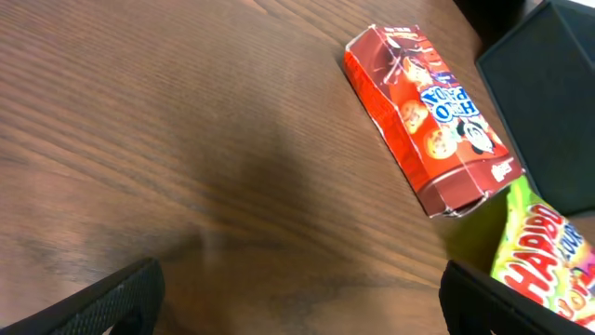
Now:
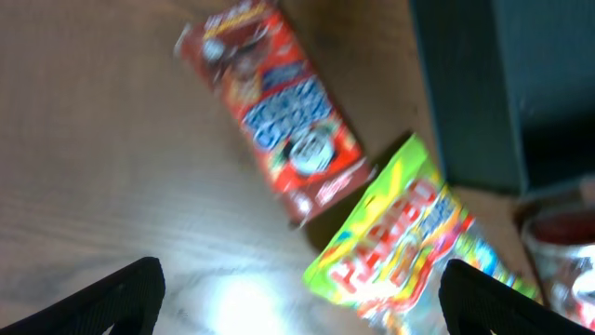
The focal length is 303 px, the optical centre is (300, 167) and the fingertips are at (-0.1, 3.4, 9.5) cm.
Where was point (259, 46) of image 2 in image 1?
[419, 55]
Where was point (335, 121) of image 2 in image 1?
[483, 122]
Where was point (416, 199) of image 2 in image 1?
[548, 217]
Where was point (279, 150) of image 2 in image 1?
[455, 124]
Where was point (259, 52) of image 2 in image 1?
[420, 58]
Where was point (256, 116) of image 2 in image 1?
[434, 93]
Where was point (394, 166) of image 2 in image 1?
[515, 187]
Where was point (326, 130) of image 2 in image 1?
[479, 126]
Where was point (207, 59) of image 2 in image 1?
[390, 47]
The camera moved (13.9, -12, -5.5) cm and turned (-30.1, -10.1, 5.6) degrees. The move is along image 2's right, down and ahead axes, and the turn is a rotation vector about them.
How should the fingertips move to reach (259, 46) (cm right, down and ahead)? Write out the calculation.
Match in image 1: (419, 55)
Lens distortion: small
With the camera's turn undone = (419, 55) rotated by (30.1, 10.1, -5.6) degrees = (543, -263)
Parallax in y = -263 - 46 = -309 px
Pixels from centre = -263 - 167 = -430 px
Depth = (focal length · move down - pixels from centre · move ahead) / parallax = (303 · (-12) - (-430) · (-5.5)) / (-309) = (-3636 - 2365) / (-309) = -6001 / (-309) = 19.4 cm
Right of the camera = (x - centre x) · depth / focal length = (259 - 300) · 19.4 / 303 = -2.6 cm
Down from the camera = (y - centre y) · depth / focal length = (46 - 167) · 19.4 / 303 = -7.7 cm
From the fingertips = (right, down, depth) - fingertips = (-2.6, -7.7, 19.4) - (-0.1, 3.4, 9.5) = (-2.5, -11.1, 9.9) cm
Would closing now pinch that exact spot? no
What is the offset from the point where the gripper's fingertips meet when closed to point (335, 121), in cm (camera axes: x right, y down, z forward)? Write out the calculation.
Match in image 1: (483, 122)
Lens distortion: small
With the camera's turn undone = (483, 122) rotated by (30.1, 10.1, -5.6) degrees = (627, -137)
Parallax in x = 627 - 335 = 292 px
Pixels from centre = 627 - 300 = 327 px
Depth = (focal length · move right - pixels from centre · move ahead) / parallax = (303 · 13.9 - 327 · (-5.5)) / 292 = (4211.7 - (-1798.5)) / 292 = 6010.2 / 292 = 20.6 cm
Right of the camera = (x - centre x) · depth / focal length = (335 - 300) · 20.6 / 303 = 2.4 cm
Down from the camera = (y - centre y) · depth / focal length = (121 - 167) · 20.6 / 303 = -3.1 cm
From the fingertips = (right, down, depth) - fingertips = (2.4, -3.1, 20.6) - (-0.1, 3.4, 9.5) = (2.5, -6.5, 11.1) cm
Would closing now pinch that exact spot? no
